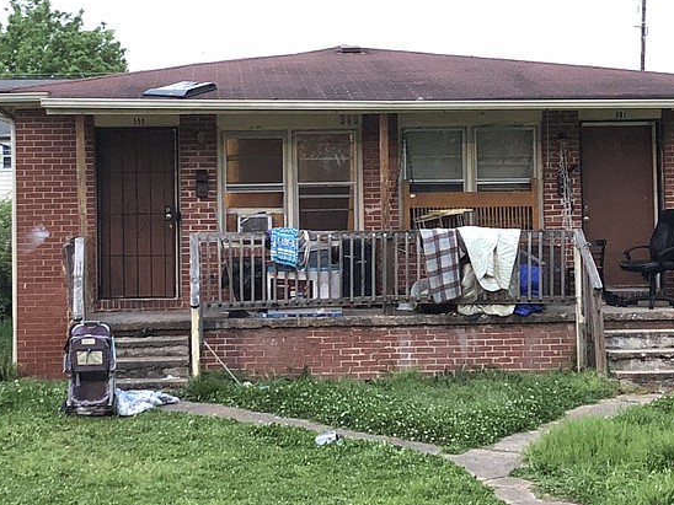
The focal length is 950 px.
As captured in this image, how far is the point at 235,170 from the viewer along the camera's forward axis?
11240 mm

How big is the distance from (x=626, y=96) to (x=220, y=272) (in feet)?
15.5

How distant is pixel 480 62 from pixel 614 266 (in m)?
3.79

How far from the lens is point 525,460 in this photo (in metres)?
6.53

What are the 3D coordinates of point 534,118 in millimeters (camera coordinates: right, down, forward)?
(2327, -1583, 11298)

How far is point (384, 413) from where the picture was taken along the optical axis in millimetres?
7817

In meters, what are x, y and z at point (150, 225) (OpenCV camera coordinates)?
(-2.20, -0.32, 11.17)

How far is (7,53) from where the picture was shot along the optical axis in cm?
3983

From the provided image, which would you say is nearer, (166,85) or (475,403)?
(475,403)

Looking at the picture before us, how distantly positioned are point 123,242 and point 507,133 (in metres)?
4.74

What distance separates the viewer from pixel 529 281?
10.1m

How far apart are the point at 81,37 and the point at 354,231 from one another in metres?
33.5

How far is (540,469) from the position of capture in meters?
6.30

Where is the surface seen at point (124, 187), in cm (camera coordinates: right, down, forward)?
(-250, -77, 1113)

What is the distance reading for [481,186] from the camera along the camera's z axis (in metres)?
11.4

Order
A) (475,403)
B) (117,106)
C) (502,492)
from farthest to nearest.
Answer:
(117,106)
(475,403)
(502,492)

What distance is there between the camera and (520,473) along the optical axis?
628cm

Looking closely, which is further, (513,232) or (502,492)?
(513,232)

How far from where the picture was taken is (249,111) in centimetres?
1005

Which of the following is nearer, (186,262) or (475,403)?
(475,403)

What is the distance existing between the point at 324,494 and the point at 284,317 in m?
4.41

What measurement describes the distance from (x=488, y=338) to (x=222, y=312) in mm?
2889

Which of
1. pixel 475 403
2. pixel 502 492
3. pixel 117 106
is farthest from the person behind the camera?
pixel 117 106
